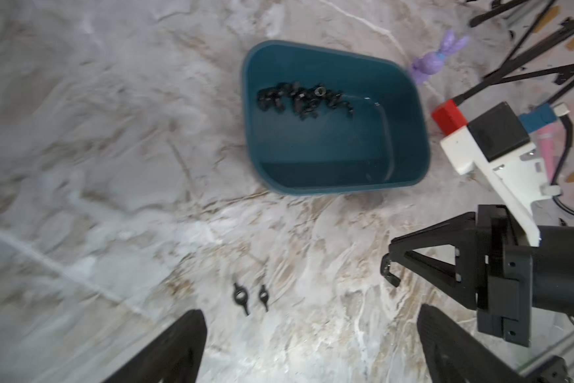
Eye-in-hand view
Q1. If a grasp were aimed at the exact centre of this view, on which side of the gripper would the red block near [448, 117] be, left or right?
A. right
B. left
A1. A

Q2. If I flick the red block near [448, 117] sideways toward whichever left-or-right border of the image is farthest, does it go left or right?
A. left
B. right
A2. A

